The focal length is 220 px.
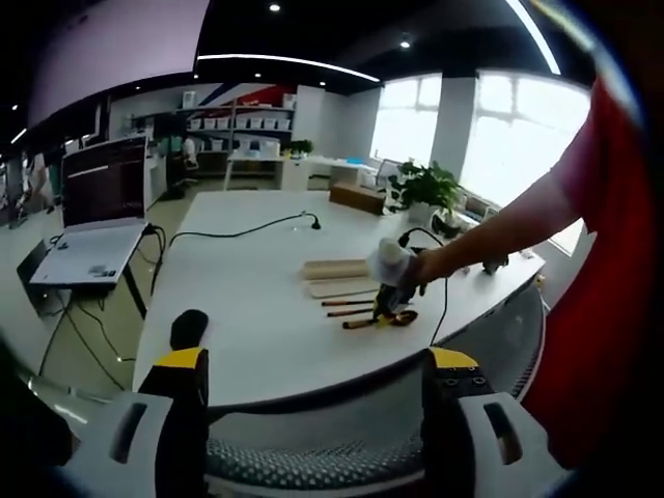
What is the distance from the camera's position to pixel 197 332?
0.334m

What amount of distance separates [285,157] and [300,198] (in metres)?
2.365

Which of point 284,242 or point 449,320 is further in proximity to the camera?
point 284,242

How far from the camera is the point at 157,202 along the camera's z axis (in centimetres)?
315.8

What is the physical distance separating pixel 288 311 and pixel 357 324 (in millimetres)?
148

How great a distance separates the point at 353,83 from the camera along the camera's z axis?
4.437 meters

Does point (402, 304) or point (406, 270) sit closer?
point (406, 270)

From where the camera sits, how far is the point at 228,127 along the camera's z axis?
178.82 inches

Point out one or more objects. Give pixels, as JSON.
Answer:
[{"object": "laptop", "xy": [98, 217]}]

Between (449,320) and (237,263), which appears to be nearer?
(449,320)

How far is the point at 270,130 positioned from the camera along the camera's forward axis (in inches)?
191.13

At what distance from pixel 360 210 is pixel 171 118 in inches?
167.07

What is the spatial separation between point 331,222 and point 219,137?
5.320m

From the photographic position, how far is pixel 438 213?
1.107 metres

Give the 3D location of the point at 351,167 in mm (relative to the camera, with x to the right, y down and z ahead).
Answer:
(421, -1375, 3427)

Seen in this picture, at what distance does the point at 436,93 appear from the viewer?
249.3 centimetres

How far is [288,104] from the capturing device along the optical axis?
4.719 m

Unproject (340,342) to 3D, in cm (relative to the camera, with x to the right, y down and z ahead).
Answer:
(2.9, 17.8, 39.9)
